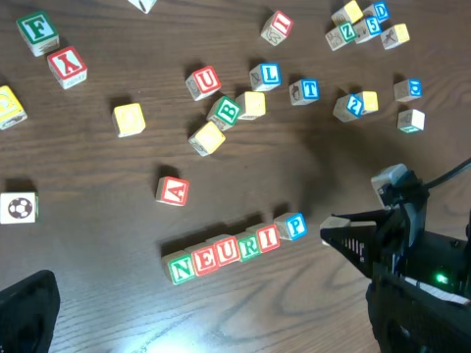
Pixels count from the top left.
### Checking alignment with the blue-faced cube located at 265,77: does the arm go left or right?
Right!

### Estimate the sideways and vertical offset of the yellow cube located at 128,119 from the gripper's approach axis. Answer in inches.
Move the gripper 3.7 inches to the left and 1.1 inches down.

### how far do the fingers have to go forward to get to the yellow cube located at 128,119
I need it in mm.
Roughly 285 millimetres.

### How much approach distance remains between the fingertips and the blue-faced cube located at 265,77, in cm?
38.0 centimetres forward.

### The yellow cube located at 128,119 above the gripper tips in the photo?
Yes.

